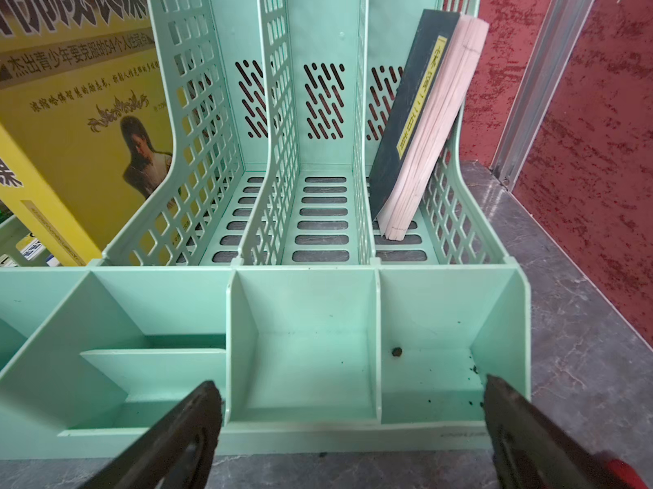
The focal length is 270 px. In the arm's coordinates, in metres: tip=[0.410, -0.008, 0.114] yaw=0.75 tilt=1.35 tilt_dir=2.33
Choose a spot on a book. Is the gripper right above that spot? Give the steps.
Book: at (448, 41)
Spot straight below the gripper: (351, 481)
Offset right in the image ≈ 0.073 m
Offset up in the image ≈ 0.201 m
Image right, in the arm's axes = (cos(yaw), sin(yaw)) = (cos(0.75), sin(0.75)) = (0.732, 0.682)
Image up, in the arm's axes = (-sin(yaw), cos(yaw)) = (-0.682, 0.732)
Move = offset right × image right + offset up × image up = 0.073 × (0.732, 0.682) + 0.201 × (-0.682, 0.732) = (-0.084, 0.197) m
Target = tip + move = (0.410, -0.008) + (-0.084, 0.197) = (0.326, 0.189) m
Distance to move = √((-0.084)² + 0.197²) = 0.214 m
Lined up (within 0.02 m)? 0.214 ≥ 0.02, so no
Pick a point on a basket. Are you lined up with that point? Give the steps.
Basket: at (348, 335)
Spot straight below the gripper: (351, 481)
Offset right in the image ≈ -0.002 m
Offset up in the image ≈ 0.068 m
Image right, in the arm's axes = (cos(yaw), sin(yaw)) = (cos(0.75), sin(0.75)) = (0.732, 0.682)
Image up, in the arm's axes = (-sin(yaw), cos(yaw)) = (-0.682, 0.732)
Move = offset right × image right + offset up × image up = -0.002 × (0.732, 0.682) + 0.068 × (-0.682, 0.732) = (-0.048, 0.048) m
Target = tip + move = (0.410, -0.008) + (-0.048, 0.048) = (0.362, 0.040) m
Distance to move = √((-0.048)² + 0.048²) = 0.068 m
Lined up (within 0.02 m)? 0.068 ≥ 0.02, so no
